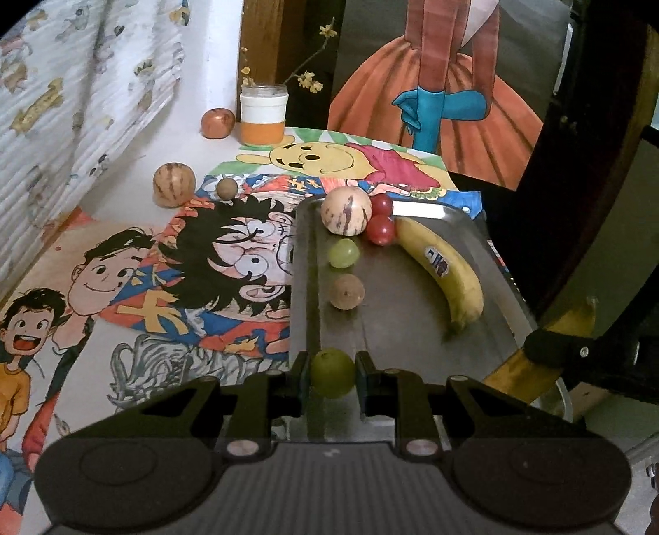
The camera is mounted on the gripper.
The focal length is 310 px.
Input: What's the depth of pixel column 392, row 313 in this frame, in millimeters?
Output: Roughly 234 millimeters.
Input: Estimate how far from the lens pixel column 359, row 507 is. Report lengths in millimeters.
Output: About 41 millimeters.
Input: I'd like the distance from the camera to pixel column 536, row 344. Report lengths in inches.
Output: Pixel column 536, row 344 sits about 5.3 inches away.
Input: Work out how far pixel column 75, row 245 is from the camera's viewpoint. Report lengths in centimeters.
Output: Approximately 23.1 centimeters.
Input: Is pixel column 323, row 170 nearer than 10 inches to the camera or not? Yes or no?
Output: no
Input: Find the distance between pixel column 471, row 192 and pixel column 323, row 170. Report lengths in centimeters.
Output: roughly 21.3 centimeters
